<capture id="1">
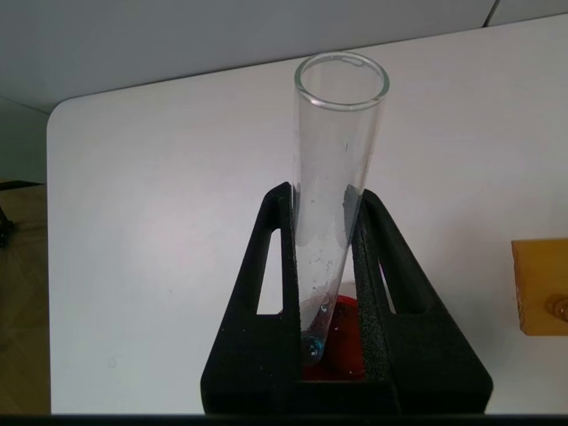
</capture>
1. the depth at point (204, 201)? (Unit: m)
0.327 m
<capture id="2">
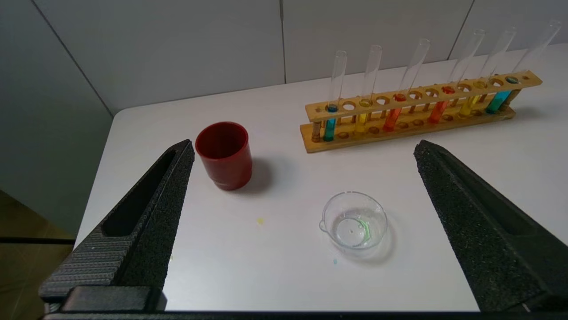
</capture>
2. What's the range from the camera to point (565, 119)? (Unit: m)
0.539 m
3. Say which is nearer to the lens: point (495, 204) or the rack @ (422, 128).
point (495, 204)
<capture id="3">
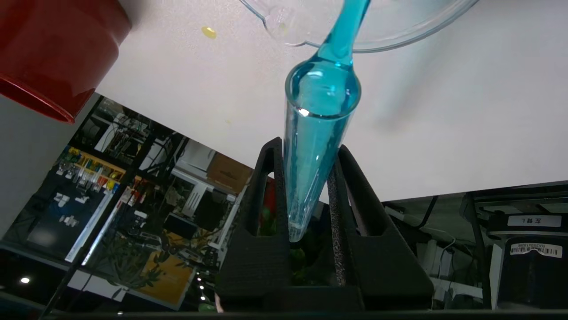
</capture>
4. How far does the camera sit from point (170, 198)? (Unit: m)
2.681 m
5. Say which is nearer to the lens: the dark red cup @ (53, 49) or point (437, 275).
the dark red cup @ (53, 49)
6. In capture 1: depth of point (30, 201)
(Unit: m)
1.349 m
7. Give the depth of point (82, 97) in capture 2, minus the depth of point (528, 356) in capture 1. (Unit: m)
0.345 m
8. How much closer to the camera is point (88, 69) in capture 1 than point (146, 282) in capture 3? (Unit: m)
2.860 m
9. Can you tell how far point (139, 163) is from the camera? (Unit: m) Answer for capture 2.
0.527 m
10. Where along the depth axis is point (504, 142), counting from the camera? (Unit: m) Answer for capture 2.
0.512 m
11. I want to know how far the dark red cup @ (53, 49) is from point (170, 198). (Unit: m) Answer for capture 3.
2.699 m
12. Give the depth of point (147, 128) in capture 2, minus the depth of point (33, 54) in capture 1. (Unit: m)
0.304 m
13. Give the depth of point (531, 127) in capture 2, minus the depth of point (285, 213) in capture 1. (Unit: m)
0.411 m
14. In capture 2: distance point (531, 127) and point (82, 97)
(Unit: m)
0.897 m
